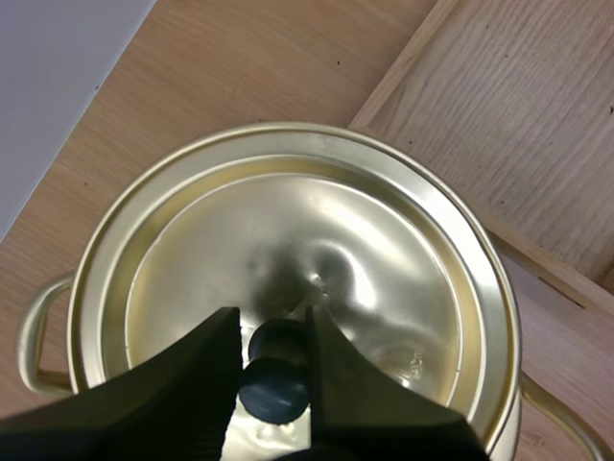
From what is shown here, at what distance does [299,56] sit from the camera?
8.64 inches

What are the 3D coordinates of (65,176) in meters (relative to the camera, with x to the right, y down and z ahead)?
(-0.156, -0.031, 0.236)

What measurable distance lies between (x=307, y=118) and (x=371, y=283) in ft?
0.393

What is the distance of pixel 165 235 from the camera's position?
0.459ft

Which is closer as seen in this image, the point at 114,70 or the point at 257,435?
the point at 257,435

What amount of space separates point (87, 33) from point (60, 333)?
0.191 metres

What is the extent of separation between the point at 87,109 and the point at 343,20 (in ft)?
0.550

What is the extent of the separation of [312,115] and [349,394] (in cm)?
18.0

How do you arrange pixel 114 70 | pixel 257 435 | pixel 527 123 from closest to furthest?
pixel 257 435 < pixel 527 123 < pixel 114 70

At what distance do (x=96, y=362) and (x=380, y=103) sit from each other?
169 millimetres

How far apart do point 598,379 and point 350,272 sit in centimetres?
16.7

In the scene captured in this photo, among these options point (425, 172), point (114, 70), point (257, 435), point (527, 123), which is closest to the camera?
point (425, 172)

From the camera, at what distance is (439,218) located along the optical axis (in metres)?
0.127

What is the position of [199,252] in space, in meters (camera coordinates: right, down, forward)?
(-0.042, 0.010, 0.140)

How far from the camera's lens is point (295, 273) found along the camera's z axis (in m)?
0.139

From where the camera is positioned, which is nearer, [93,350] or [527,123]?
[93,350]

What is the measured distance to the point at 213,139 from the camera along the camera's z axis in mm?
131

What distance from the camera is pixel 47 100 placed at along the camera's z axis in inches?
9.36

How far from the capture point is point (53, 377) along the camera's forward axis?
5.78 inches

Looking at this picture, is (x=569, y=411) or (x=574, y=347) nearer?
(x=569, y=411)

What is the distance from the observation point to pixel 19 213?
23.9 cm

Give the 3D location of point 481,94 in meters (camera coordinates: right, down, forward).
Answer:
(0.091, -0.070, 0.199)

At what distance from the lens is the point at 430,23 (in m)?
0.187
